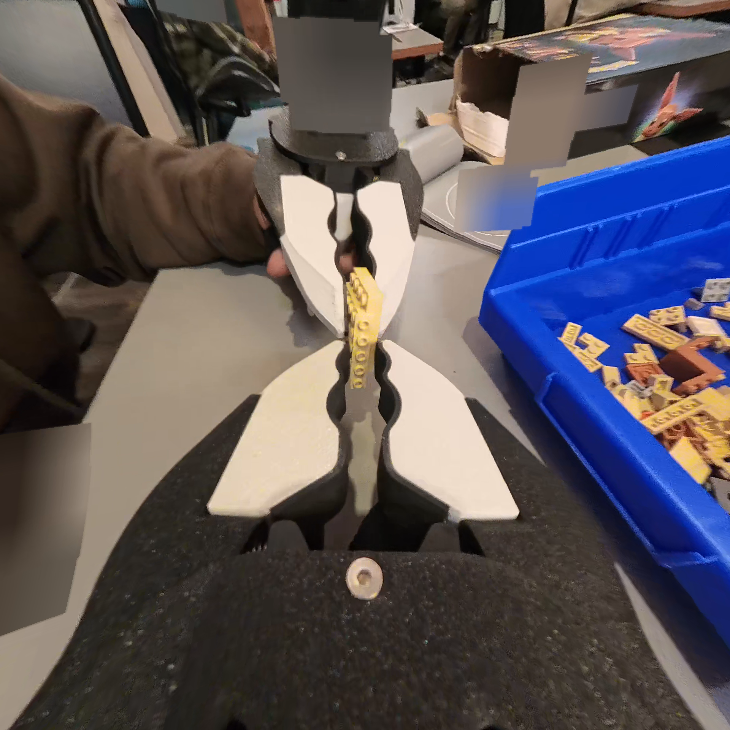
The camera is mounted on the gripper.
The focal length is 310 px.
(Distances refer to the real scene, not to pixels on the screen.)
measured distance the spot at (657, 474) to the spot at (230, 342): 10.4in
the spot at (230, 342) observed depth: 9.8in
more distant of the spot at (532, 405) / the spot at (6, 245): the spot at (6, 245)
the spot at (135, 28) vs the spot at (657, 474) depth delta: 63.8in
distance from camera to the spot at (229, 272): 12.2in
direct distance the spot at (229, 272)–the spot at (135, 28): 101.4in
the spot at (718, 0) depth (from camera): 52.9in
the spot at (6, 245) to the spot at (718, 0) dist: 103.2in
